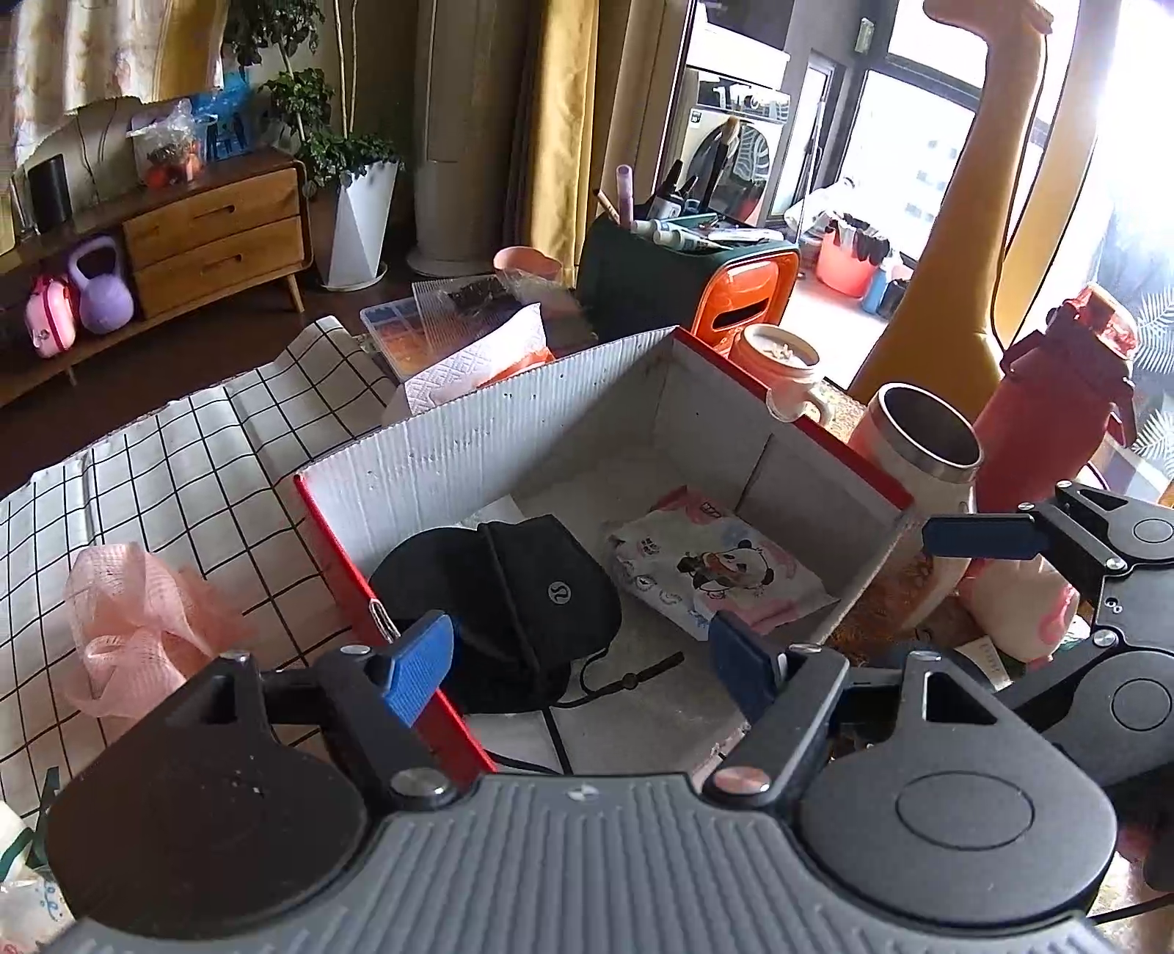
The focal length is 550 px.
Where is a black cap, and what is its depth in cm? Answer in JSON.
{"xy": [514, 595], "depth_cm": 27.8}
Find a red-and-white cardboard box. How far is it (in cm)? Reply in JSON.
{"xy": [456, 441], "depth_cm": 29.7}
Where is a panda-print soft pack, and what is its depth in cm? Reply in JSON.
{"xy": [716, 573], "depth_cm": 30.8}
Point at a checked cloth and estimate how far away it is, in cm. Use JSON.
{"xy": [147, 485], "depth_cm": 33.6}
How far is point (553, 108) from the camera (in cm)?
117.8
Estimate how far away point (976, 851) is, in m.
0.037
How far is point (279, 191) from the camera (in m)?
1.104
